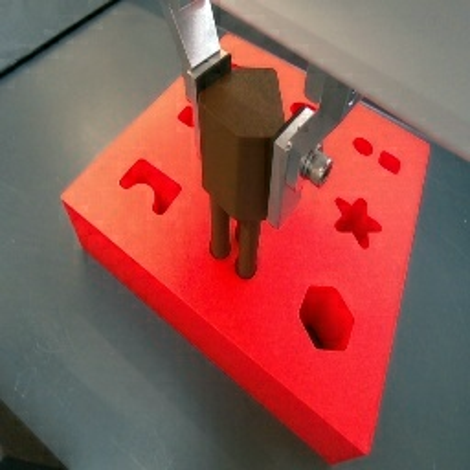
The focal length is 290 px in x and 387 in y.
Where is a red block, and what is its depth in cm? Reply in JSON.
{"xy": [136, 224], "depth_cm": 19.6}
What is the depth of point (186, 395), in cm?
19.7
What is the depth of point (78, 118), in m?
0.306
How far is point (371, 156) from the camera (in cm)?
25.2
